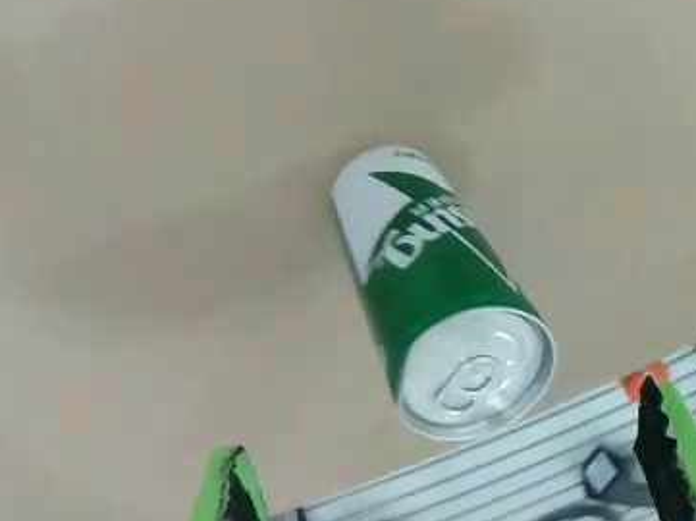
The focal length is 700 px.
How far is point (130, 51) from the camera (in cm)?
26.1
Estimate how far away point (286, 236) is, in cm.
31.7
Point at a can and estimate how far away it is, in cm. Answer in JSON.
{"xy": [469, 354], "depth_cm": 20.0}
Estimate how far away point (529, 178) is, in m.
0.335
